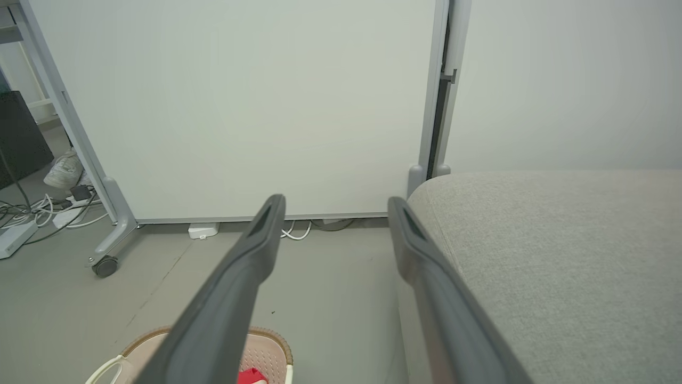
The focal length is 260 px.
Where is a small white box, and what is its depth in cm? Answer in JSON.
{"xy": [202, 230], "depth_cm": 88.5}
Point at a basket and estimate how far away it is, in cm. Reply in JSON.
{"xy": [266, 356], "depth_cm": 44.4}
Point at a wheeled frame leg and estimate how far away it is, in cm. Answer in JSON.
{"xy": [103, 263], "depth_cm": 73.3}
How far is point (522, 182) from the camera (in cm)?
41.8
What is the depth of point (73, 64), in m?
0.624
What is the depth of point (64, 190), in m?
1.121
